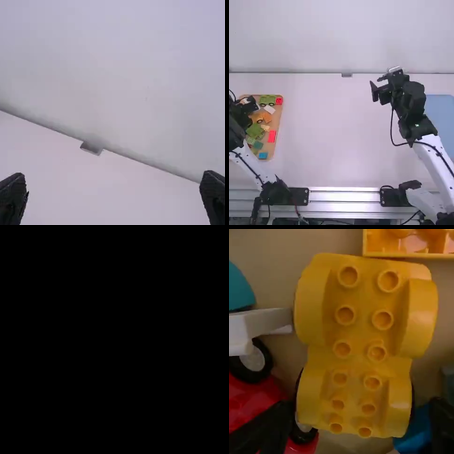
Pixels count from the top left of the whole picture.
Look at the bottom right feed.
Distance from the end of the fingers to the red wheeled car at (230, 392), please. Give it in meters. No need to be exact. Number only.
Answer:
0.07
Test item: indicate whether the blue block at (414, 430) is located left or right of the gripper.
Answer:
right
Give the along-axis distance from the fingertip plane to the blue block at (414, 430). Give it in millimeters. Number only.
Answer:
7
